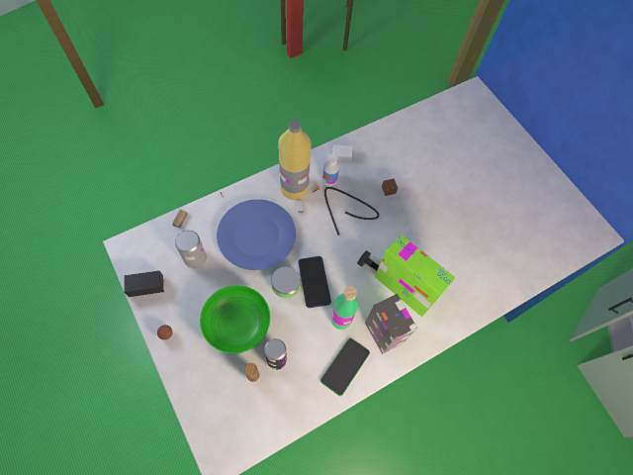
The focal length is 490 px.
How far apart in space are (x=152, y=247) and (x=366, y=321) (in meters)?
0.649

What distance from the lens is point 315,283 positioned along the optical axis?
138.2cm

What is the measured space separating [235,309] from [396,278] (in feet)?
1.465

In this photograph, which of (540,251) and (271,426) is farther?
(540,251)

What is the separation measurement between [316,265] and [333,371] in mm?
302

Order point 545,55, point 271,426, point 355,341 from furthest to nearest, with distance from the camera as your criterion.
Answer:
point 545,55
point 355,341
point 271,426

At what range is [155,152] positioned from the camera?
2.626m

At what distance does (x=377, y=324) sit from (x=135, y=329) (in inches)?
55.08

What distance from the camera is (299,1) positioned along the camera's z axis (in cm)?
262.0

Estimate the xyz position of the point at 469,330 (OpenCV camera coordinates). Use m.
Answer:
(0.425, 0.257, 1.353)

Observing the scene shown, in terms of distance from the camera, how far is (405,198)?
1.524 meters

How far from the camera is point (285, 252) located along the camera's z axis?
55.56 inches

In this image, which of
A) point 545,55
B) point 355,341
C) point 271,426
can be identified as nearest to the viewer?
point 271,426

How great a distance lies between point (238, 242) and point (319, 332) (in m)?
0.353

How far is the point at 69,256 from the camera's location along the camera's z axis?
7.715ft

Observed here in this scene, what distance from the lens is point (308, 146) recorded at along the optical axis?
4.263 feet

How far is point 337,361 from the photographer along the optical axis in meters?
1.291

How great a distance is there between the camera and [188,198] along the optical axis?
251.6 centimetres

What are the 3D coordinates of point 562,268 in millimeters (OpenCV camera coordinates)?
(730, 93, 1445)

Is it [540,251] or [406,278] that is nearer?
[406,278]

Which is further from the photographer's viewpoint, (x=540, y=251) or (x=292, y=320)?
(x=540, y=251)

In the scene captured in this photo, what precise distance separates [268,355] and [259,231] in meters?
0.418

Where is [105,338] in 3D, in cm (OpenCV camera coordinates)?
(-95.1, 45.7, 219.3)
